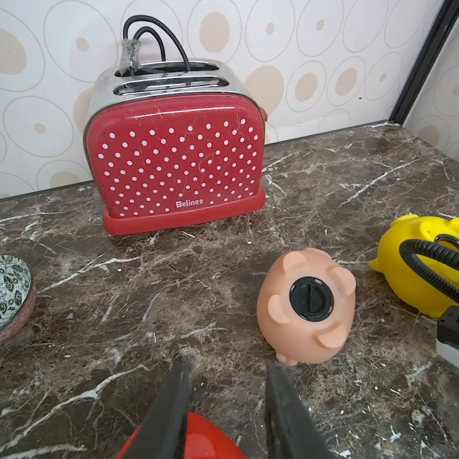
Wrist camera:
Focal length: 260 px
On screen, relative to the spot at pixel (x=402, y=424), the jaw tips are higher.
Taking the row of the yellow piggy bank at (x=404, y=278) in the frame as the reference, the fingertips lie below it.
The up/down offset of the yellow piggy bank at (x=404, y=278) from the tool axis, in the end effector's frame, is 10.8 cm down.
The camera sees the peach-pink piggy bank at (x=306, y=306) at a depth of 26.3 cm.
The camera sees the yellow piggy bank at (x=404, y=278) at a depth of 32.7 cm.
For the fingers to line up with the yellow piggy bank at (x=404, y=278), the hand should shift 22.5 cm to the right.
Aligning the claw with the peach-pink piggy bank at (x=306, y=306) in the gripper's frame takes 8.1 cm to the right and 9.2 cm down.
